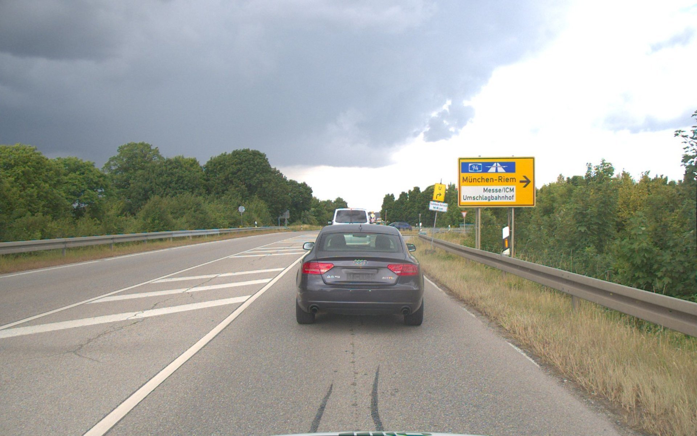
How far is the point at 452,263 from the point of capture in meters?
16.7

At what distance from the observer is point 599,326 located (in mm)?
6981

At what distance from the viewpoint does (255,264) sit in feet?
61.4

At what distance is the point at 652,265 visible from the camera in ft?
32.3

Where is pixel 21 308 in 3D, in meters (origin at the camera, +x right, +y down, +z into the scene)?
(-5.42, 1.45, 9.54)

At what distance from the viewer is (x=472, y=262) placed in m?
16.5

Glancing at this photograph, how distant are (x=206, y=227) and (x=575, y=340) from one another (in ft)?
135

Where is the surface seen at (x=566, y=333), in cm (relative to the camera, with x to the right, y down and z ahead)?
(244, 130, 672)

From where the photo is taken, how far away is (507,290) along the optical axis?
10.4 m

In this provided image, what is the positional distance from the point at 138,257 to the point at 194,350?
16277mm

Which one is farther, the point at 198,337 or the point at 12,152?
the point at 12,152

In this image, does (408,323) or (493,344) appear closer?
(493,344)

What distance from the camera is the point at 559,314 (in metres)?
7.90

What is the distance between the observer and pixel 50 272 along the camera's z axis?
15637 millimetres

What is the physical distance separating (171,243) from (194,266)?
13.7 m

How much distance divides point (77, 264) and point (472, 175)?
12747 mm

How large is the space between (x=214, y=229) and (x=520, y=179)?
27.2 metres

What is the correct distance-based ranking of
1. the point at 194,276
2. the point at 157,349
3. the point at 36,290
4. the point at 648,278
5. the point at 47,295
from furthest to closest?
1. the point at 194,276
2. the point at 36,290
3. the point at 47,295
4. the point at 648,278
5. the point at 157,349

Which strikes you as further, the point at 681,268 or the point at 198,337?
the point at 681,268

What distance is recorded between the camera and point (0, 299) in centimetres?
1043

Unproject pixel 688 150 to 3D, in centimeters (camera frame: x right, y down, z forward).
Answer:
(541, -98, 947)

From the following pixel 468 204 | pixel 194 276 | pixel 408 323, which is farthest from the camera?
pixel 468 204

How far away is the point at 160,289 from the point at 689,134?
1024 cm
